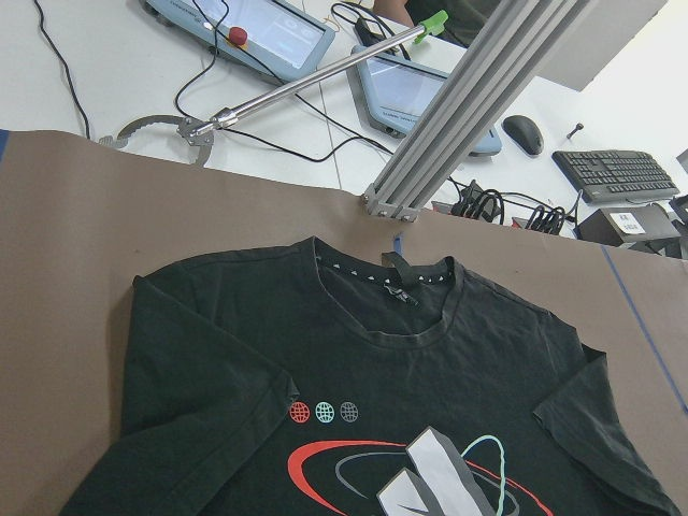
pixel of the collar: [392, 291]
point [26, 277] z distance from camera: 38.6 centimetres
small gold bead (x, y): no small gold bead in this image
